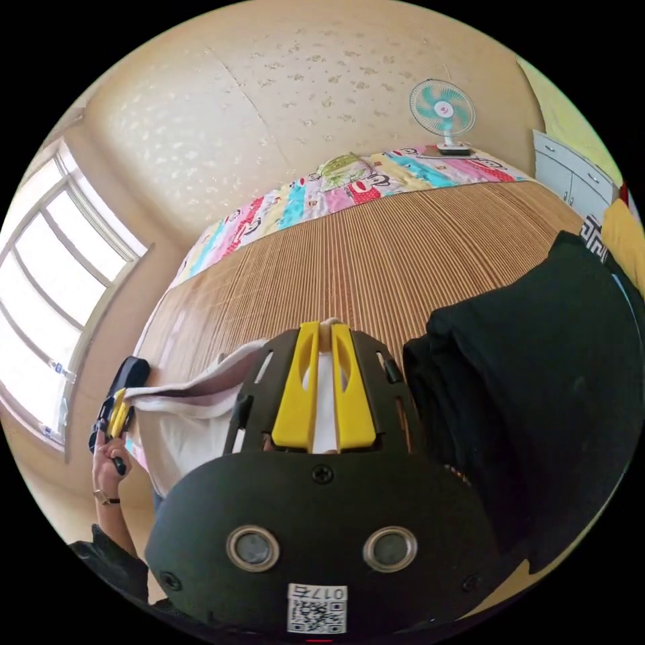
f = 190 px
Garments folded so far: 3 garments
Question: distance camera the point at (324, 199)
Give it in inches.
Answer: 36 inches

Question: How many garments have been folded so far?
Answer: 3 garments have been folded so far.

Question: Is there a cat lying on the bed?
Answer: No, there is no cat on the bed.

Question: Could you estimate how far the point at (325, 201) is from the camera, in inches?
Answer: 35 inches

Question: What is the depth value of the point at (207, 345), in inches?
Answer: 23 inches

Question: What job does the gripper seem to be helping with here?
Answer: Handling or folding clothes

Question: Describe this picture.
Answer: A fisheye view from a black and yellow gripper shows pale and dark cloth on a bed with a brown slatted mat, with a window on the left and a fan at the far side.

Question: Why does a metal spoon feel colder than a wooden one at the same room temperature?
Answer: Metal conducts heat away from your hand faster than wood does.

